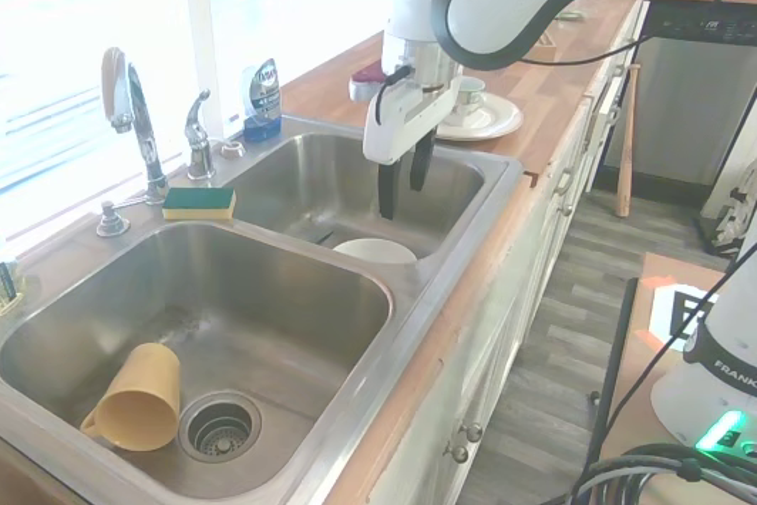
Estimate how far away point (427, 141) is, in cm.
73.8
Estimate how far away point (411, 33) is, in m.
0.60
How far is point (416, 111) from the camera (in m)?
0.65
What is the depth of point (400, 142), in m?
0.63
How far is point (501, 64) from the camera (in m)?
0.51
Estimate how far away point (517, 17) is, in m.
0.47
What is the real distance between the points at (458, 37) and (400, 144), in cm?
16.0
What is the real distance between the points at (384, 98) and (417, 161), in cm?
18.4
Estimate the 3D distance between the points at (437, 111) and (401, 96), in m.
0.12
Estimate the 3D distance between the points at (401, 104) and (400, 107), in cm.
0.4
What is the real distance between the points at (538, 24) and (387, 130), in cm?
18.3
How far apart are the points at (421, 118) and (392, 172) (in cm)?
7.3
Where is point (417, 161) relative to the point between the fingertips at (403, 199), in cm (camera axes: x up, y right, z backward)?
5.2, 2.0, -0.7
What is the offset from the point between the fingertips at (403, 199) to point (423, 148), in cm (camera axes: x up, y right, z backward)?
6.8, 2.5, 0.7
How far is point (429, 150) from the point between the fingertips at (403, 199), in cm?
7.4
